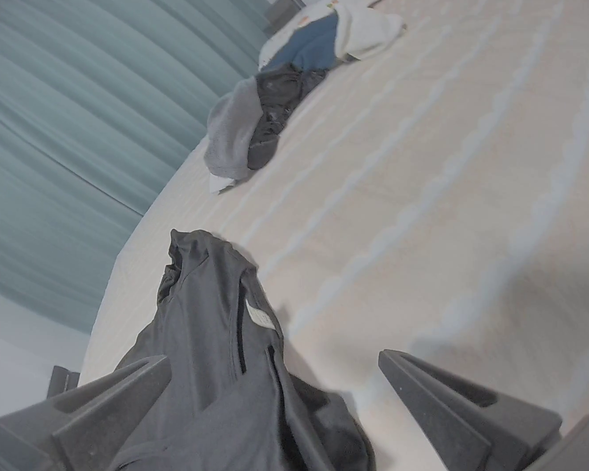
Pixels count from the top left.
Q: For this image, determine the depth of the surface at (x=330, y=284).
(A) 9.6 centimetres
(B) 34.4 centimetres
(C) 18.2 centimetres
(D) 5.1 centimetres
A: C
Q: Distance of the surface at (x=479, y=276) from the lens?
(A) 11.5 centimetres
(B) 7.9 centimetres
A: A
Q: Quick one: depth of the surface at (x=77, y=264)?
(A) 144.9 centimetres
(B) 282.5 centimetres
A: A
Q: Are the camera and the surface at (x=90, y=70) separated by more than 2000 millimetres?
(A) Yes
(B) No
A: B
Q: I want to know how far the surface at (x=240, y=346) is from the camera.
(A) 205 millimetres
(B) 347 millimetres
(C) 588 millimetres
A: A
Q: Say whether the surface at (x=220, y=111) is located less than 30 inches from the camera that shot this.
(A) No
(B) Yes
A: B
